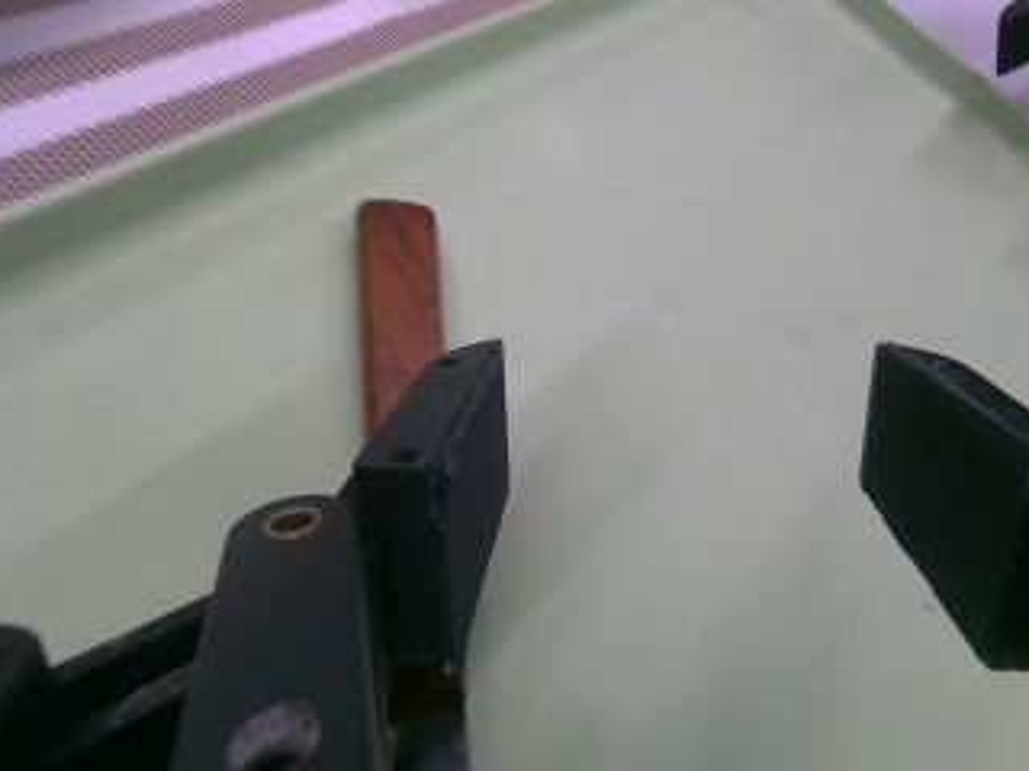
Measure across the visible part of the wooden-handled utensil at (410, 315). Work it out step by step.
Physical size ≈ 1.5 cm
Edges: (363, 318), (443, 314)
Size in the image = √((443 - 363)² + (318 - 314)²) = 80 px
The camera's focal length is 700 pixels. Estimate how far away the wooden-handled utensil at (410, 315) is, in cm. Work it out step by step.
Depth = focal length · physical size / size in the image = 700 · 1.5 / 80 = 13.1 cm
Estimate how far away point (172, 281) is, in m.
0.130
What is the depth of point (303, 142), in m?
0.154
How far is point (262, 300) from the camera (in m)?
0.135
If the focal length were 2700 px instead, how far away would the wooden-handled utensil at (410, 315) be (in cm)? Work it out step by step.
Depth = focal length · physical size / size in the image = 2700 · 1.5 / 80 = 50.6 cm
